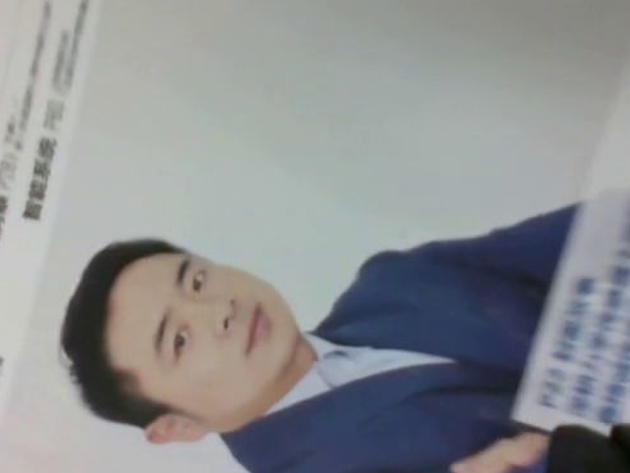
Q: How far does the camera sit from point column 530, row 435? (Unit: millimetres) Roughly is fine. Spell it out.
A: One hundred seventy-five millimetres
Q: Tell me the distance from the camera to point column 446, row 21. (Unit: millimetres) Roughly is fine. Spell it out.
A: One hundred eighty-one millimetres
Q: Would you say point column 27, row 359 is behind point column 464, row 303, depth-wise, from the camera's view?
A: Yes
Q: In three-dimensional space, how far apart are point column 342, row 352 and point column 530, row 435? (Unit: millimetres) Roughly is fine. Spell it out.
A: Forty-six millimetres
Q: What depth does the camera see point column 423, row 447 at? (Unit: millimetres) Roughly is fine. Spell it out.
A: One hundred eighty-one millimetres
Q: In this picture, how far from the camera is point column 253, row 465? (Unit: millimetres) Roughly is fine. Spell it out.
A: One hundred ninety-one millimetres
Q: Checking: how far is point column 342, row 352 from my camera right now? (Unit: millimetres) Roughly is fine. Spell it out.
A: One hundred eighty-seven millimetres
